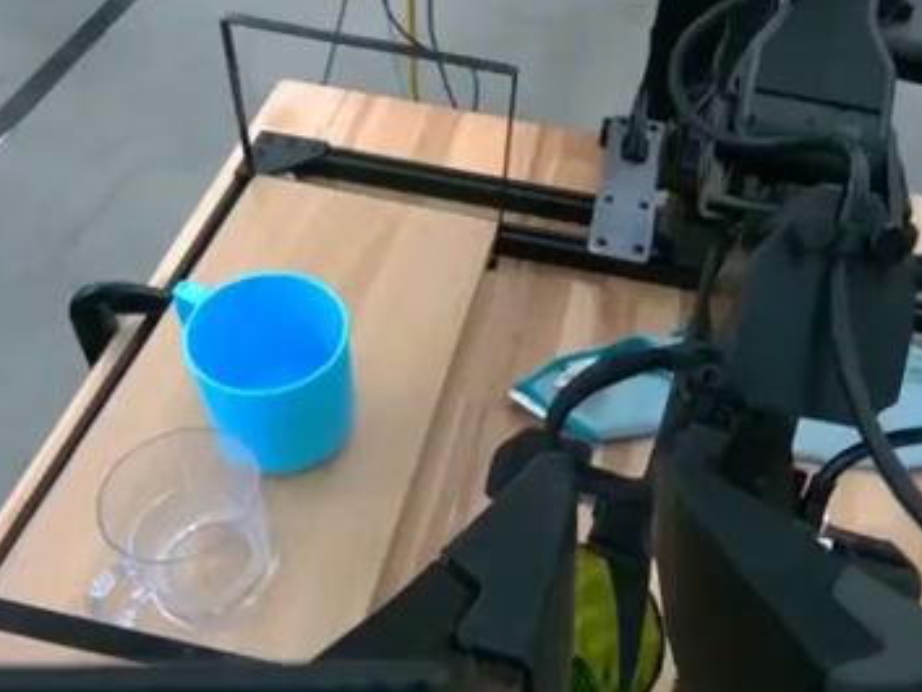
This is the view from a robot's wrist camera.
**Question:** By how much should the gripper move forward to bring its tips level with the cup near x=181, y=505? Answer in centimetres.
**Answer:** 32.7 centimetres

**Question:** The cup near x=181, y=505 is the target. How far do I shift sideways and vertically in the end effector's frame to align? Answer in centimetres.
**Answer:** left 21.8 centimetres, then down 19.8 centimetres

